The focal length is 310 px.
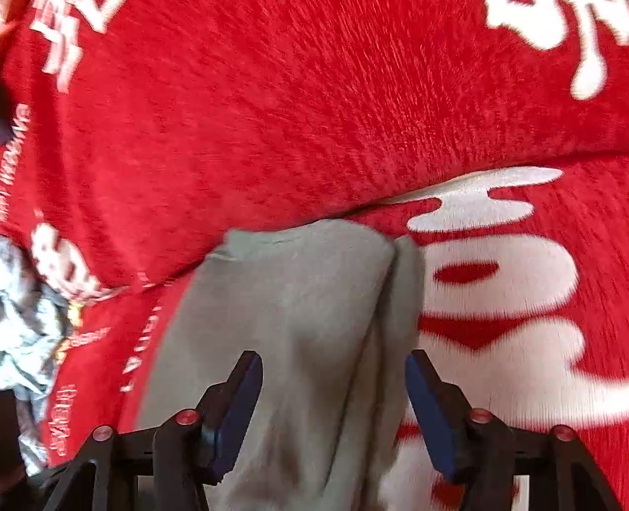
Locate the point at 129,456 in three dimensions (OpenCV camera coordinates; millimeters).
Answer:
(-53, 53, 60)

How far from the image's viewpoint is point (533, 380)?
0.12m

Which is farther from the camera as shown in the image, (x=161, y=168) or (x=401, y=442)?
(x=161, y=168)

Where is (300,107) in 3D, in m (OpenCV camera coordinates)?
(-0.012, -0.106, 0.205)

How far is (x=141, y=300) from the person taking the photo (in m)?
0.50

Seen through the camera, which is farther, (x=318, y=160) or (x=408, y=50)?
(x=318, y=160)

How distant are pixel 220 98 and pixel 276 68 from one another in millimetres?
53

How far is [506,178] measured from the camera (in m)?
0.23

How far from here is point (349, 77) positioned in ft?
0.60

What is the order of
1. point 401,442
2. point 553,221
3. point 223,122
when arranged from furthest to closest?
point 223,122 → point 553,221 → point 401,442

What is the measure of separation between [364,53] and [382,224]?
0.15 m

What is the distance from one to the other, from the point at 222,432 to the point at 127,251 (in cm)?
43.3

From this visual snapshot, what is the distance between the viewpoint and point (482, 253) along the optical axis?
0.19 meters

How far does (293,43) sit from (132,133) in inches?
7.36

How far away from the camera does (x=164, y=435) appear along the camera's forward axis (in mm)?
65

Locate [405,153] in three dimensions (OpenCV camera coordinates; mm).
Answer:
(67, -77, 216)

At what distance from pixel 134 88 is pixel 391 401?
0.33m

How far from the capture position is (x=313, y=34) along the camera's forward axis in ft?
0.54

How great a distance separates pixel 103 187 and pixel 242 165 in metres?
0.22

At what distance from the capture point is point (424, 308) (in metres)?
0.19

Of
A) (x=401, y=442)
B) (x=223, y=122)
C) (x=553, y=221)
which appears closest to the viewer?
(x=401, y=442)

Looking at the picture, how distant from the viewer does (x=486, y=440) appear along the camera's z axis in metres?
0.06
